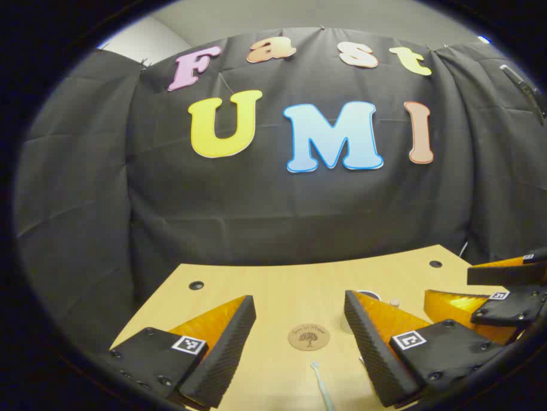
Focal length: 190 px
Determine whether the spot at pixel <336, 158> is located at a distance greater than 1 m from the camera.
No.

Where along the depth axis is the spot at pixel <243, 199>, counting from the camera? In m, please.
0.687

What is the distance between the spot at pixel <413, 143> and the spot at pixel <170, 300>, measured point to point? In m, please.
1.080

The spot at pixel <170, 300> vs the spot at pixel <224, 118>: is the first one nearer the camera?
Yes.

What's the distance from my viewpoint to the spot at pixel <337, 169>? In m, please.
0.621

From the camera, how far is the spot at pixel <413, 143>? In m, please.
0.543

